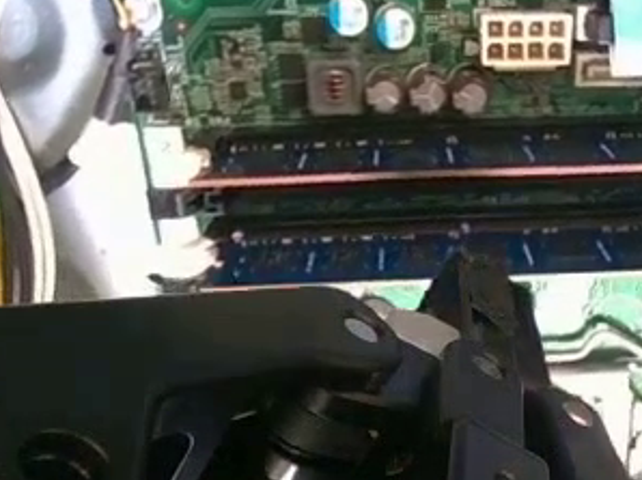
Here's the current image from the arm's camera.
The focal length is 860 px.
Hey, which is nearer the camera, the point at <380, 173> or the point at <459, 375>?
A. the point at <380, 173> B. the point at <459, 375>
B.
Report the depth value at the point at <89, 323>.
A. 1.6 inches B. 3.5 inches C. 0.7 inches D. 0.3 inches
B.
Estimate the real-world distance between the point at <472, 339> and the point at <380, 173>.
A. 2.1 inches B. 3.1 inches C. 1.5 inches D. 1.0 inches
A.
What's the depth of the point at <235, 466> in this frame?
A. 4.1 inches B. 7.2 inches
A.
